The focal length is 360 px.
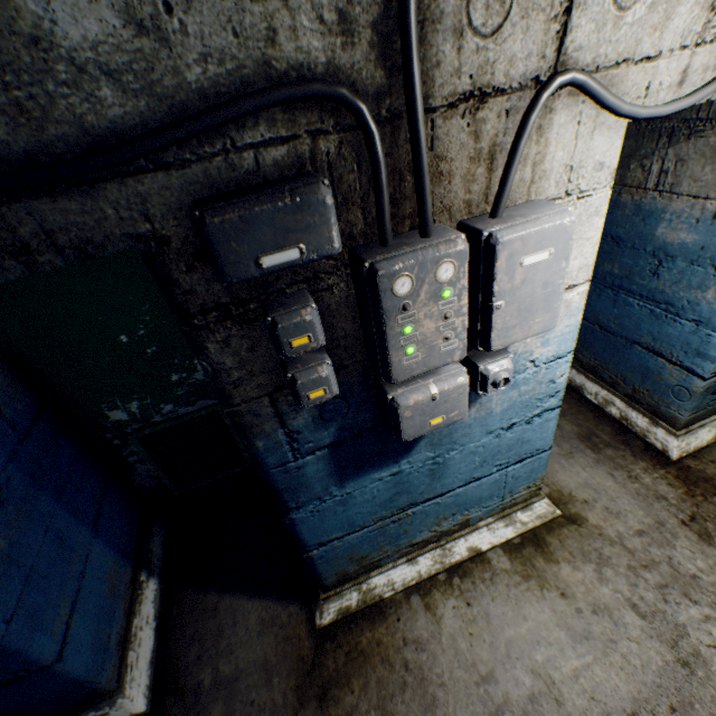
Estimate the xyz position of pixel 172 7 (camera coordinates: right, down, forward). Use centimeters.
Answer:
(-31, -60, 61)

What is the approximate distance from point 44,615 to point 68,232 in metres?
1.73

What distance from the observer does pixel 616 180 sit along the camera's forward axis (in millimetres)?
2240

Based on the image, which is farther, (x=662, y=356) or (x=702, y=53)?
(x=662, y=356)

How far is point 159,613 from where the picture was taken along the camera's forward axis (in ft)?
7.14

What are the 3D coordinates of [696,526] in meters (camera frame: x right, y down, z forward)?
(1.97, 0.98, 2.08)

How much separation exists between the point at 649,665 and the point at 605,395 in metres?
1.73

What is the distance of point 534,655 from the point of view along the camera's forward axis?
69.0 inches

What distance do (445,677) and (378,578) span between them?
0.52 metres

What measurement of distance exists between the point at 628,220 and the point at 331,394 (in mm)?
2346

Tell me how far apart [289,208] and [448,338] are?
58 centimetres

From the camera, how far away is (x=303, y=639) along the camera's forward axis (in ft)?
6.43

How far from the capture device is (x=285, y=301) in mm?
969

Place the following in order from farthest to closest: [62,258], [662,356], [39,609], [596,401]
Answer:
1. [596,401]
2. [662,356]
3. [39,609]
4. [62,258]

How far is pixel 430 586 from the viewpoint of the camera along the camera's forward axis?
2.06 metres

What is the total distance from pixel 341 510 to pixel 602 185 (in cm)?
159

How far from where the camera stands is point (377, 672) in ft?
5.89

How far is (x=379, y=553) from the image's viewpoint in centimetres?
194

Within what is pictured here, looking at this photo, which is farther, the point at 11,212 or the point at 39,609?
the point at 39,609

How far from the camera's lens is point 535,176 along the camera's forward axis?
107 cm

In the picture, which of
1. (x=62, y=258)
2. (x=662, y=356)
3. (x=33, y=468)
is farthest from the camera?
(x=662, y=356)

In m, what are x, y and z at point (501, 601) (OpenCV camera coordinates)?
(0.78, 1.32, 1.95)

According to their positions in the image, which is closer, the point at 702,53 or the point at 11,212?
the point at 11,212
